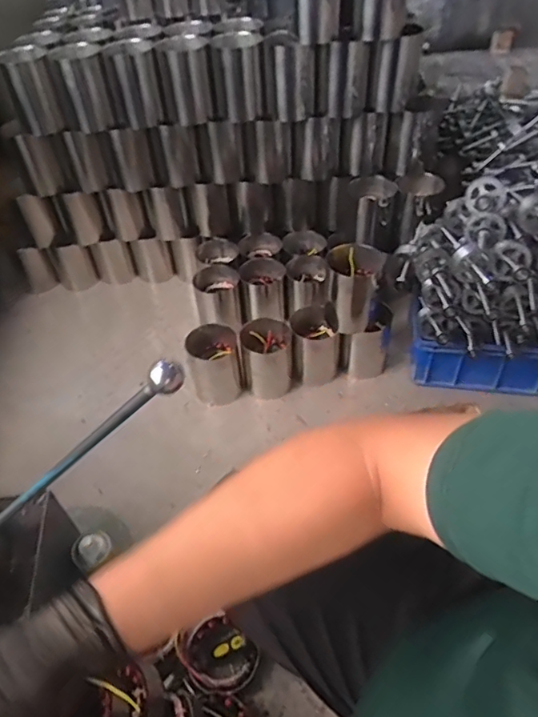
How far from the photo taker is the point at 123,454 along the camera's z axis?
118.0cm

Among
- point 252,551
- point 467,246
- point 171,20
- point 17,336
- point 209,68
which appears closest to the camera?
point 252,551

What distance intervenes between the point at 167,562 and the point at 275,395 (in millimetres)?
903

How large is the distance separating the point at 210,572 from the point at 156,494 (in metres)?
0.773

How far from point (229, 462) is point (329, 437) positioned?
0.802 metres

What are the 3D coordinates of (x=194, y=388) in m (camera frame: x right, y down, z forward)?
(-0.184, 0.074, 1.282)

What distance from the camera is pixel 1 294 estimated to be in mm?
1535

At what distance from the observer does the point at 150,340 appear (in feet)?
4.797

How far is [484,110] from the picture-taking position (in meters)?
1.618

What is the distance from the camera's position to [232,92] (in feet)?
4.033

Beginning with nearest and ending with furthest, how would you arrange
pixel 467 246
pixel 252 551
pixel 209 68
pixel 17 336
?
pixel 252 551 < pixel 467 246 < pixel 209 68 < pixel 17 336

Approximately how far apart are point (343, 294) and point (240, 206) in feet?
1.636

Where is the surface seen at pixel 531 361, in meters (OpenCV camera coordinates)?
(0.564, 0.006, 1.122)

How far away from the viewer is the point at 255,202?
1.459m

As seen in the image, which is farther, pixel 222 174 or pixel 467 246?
pixel 222 174

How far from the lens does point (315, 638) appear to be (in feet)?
1.675

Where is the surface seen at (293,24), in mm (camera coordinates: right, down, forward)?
(53, -732, 1143)

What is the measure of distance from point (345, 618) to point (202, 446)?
71.7 centimetres

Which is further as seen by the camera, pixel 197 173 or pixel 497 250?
pixel 197 173

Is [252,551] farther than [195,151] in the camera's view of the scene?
No

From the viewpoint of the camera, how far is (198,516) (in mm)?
366

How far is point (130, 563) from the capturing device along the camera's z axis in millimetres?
351

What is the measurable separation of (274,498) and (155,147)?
1.183m
